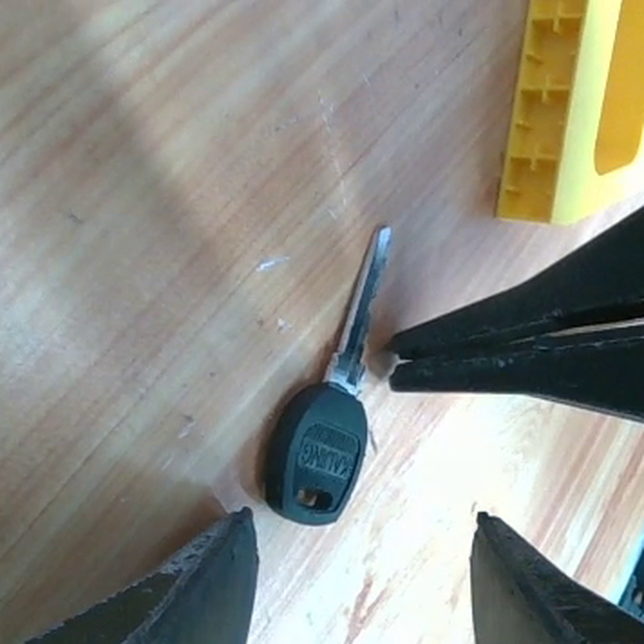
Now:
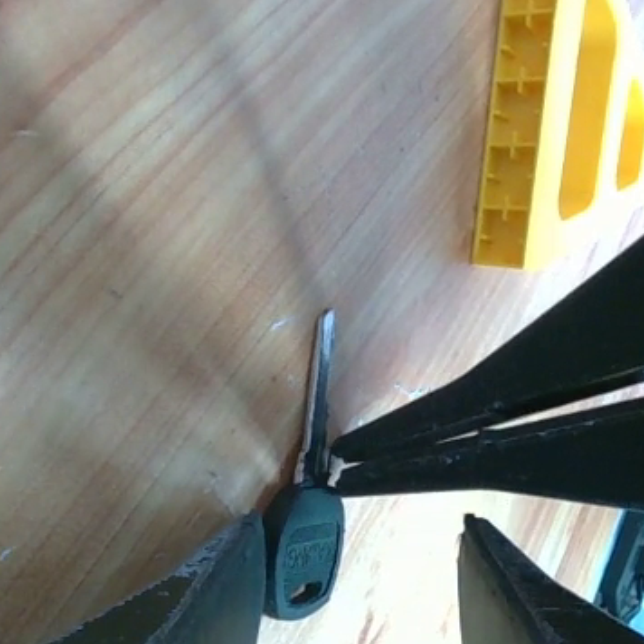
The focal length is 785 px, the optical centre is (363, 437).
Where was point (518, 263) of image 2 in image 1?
[546, 217]
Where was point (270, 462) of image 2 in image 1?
[256, 409]
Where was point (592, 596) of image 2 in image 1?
[625, 580]
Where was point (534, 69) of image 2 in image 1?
[573, 5]
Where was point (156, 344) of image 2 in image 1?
[122, 275]
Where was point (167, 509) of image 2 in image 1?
[134, 451]
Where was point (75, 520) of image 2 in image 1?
[27, 454]
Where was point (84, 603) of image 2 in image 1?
[37, 542]
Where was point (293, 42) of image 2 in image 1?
out of view
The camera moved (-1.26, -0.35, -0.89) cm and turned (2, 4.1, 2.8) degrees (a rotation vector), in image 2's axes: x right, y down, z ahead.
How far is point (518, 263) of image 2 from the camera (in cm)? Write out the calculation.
Match in image 1: (546, 217)
Lens distortion: small
With the camera's turn undone = (546, 217) rotated by (-2, -4.1, -2.8) degrees = (476, 242)
Shift in x = 476 - 518 = -42 px
Pixels from centre = 476 - 363 = 113 px
Depth = (focal length * move right - pixels from centre * move ahead) / shift = (785 * (-1.26) - 113 * (-0.89)) / (-42) = (-989.1 - (-100.57)) / (-42) = -888.53 / (-42) = 21.2 cm
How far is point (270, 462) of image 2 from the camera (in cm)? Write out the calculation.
Match in image 1: (256, 409)
Lens distortion: small
With the camera's turn undone = (256, 409) rotated by (-2, -4.1, -2.8) degrees = (198, 443)
Shift in x = 198 - 270 = -72 px
Pixels from centre = 198 - 363 = -165 px
Depth = (focal length * move right - pixels from centre * move ahead) / shift = (785 * (-1.26) - (-165) * (-0.89)) / (-72) = (-989.1 - 146.85) / (-72) = -1135.95 / (-72) = 15.8 cm
